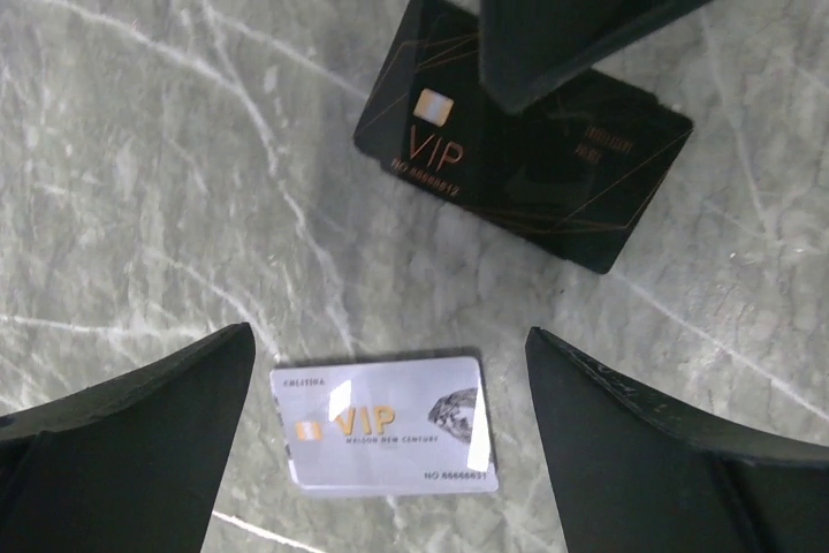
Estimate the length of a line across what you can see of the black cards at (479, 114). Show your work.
Real size ≈ 9.8 cm
Edges: (382, 67), (652, 197)
Size in pixels = sqrt((652 - 382)^2 + (197 - 67)^2) = 300 px
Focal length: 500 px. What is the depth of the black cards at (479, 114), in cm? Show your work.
Distance = focal length * real size / size in pixels = 500 * 9.8 / 300 = 16.3 cm
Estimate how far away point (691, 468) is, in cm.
6.3
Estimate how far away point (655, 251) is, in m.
0.161
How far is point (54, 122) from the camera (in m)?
0.207
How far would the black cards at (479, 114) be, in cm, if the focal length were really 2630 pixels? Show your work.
Distance = focal length * real size / size in pixels = 2630 * 9.8 / 300 = 85.9 cm
